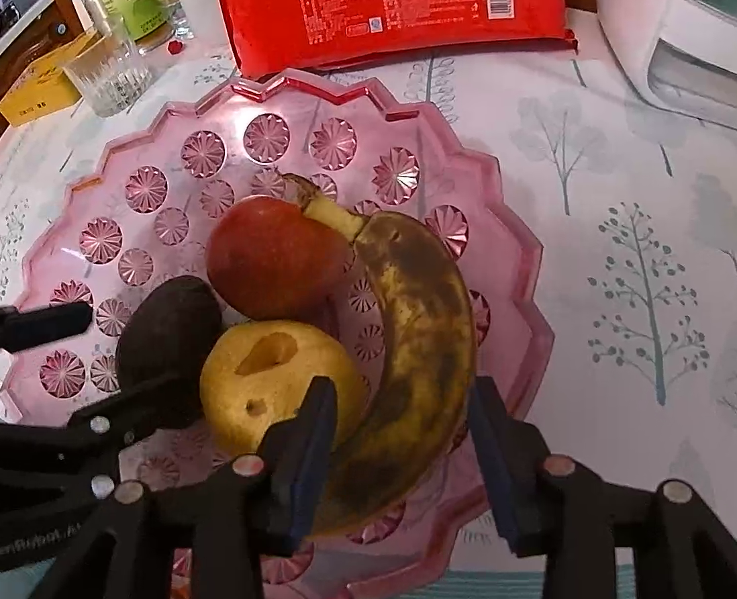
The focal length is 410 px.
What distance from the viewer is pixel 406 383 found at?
0.134m

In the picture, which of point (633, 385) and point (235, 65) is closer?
point (633, 385)

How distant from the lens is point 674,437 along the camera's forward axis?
0.555ft

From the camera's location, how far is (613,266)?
21.2 centimetres

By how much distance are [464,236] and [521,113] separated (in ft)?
0.526

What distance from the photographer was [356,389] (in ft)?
0.503

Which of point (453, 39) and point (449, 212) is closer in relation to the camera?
point (449, 212)

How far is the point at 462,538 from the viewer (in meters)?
0.171

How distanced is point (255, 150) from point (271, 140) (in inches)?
0.48

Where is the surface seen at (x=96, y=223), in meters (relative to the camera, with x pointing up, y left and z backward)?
(0.045, 0.171, -0.213)

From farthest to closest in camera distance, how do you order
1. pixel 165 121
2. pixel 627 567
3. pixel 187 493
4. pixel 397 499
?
1. pixel 165 121
2. pixel 627 567
3. pixel 397 499
4. pixel 187 493

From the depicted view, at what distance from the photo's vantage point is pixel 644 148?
0.242m

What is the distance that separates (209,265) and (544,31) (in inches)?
12.35

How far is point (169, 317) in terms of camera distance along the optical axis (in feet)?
0.578

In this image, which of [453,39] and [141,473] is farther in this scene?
[453,39]

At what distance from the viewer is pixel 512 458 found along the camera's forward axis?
77mm

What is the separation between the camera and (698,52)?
0.179m

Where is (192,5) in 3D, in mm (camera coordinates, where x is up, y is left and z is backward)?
(294, 188, -311)

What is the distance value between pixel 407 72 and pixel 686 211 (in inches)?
9.58

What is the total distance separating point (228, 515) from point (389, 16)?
0.317 m

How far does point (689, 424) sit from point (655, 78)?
26.4 centimetres

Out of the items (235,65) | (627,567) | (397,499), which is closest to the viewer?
(397,499)

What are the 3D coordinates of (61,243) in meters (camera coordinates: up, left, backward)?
(0.031, 0.190, -0.199)
